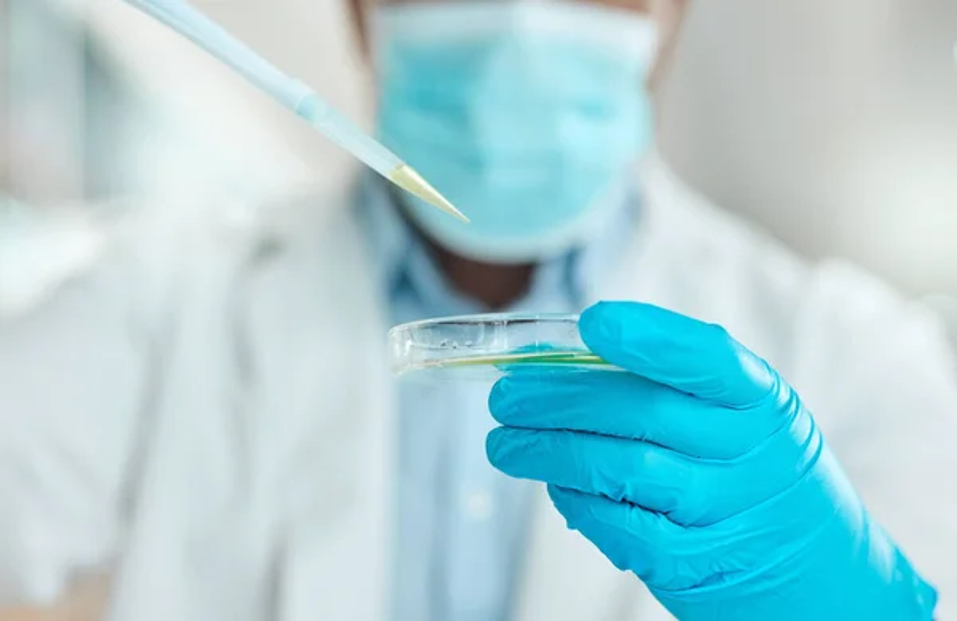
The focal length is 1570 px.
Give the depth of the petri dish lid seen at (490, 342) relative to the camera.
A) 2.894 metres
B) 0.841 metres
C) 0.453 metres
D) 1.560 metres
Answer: C)
